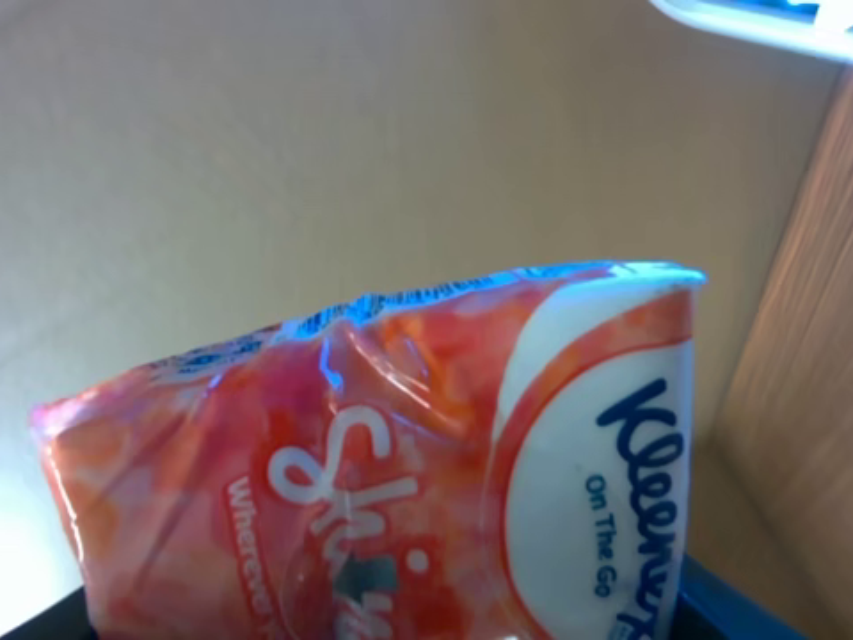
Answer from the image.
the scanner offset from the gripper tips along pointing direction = 5.5 centimetres
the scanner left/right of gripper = right
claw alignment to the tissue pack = left 0.3 centimetres and up 3.1 centimetres
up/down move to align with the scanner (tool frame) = up 7.5 centimetres
